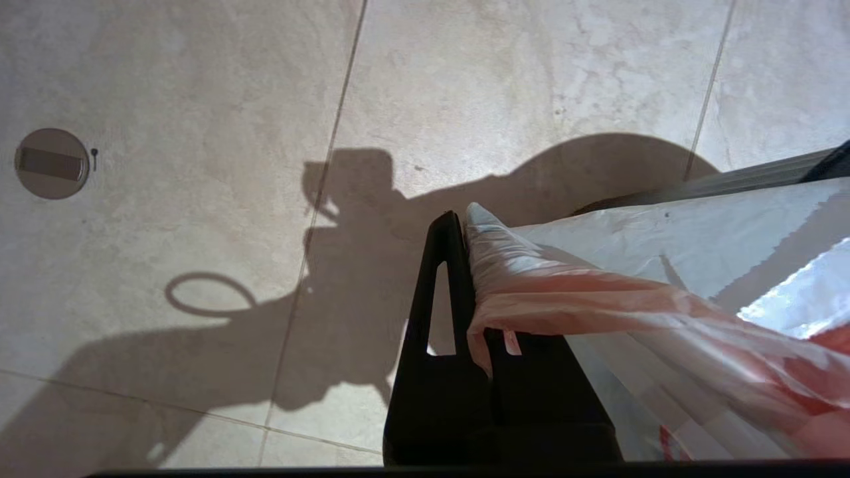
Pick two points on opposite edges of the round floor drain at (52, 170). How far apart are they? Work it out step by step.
Real span ≈ 5.8 cm
Edge pixels: (52, 129), (52, 198)
Span in pixels = 198 − 129 = 69 px
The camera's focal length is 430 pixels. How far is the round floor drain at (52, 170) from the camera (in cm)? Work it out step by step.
Distance = focal length × real span ÷ span in pixels = 430 × 5.8 ÷ 69 = 36.1 cm
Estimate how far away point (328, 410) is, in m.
0.379
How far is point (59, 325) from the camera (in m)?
0.367
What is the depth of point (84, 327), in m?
0.368
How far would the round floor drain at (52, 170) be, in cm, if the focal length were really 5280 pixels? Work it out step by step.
Distance = focal length × real span ÷ span in pixels = 5280 × 5.8 ÷ 69 = 443.8 cm
